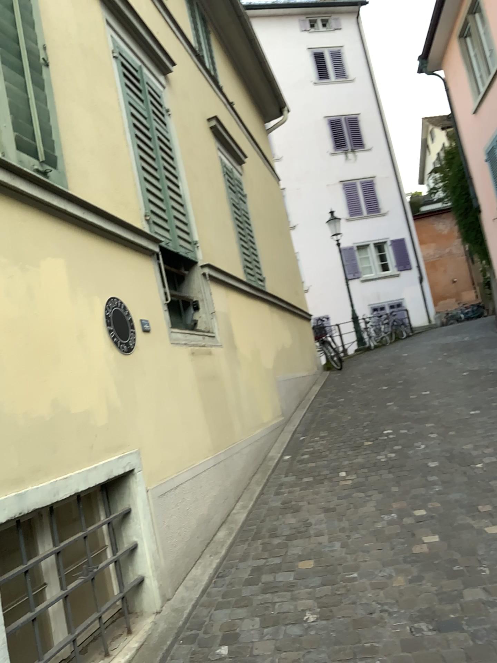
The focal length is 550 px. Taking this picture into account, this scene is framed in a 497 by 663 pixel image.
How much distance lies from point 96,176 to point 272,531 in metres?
2.54

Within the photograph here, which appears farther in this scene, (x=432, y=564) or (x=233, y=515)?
(x=233, y=515)

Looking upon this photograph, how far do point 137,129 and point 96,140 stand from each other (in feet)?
2.83

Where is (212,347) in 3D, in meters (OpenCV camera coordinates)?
(-0.31, 0.15, 4.68)

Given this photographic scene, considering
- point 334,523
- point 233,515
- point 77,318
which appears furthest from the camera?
point 233,515

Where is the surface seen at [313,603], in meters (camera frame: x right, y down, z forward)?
(0.31, 1.34, 2.71)

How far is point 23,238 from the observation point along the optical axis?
8.36ft

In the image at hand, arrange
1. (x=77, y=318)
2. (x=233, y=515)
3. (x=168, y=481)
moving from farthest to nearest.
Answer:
(x=233, y=515) > (x=168, y=481) > (x=77, y=318)

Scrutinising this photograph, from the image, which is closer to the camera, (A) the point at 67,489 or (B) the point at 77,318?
(A) the point at 67,489

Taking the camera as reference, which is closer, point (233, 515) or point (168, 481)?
point (168, 481)

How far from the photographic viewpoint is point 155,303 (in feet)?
12.6

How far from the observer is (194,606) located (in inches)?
115

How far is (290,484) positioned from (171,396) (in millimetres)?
1476

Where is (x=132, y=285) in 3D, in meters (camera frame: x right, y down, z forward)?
(-0.75, -0.29, 3.56)

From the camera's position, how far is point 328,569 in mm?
2998

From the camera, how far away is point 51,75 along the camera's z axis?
3125 millimetres

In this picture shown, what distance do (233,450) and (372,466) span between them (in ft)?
3.80

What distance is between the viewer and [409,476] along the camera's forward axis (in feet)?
13.6

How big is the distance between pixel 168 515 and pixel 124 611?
1.86 feet

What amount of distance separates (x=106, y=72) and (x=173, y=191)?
1.23 m

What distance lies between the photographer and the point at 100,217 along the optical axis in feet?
10.7

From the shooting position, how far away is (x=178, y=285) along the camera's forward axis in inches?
185

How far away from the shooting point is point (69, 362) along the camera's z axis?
2.66 meters
